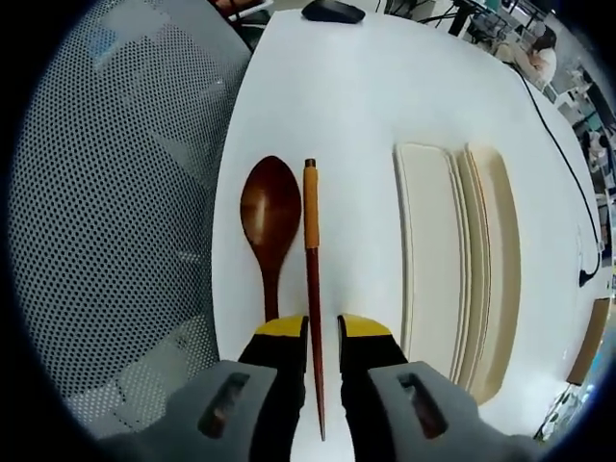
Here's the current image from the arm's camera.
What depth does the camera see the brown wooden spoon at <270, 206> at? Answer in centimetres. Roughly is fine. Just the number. 12
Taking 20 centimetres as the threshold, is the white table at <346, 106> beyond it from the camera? no
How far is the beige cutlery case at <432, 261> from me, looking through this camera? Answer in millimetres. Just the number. 128
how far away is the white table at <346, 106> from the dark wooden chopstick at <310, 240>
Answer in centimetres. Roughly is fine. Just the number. 12
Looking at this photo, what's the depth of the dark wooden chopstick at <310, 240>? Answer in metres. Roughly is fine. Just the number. 0.12
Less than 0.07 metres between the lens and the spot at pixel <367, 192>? no
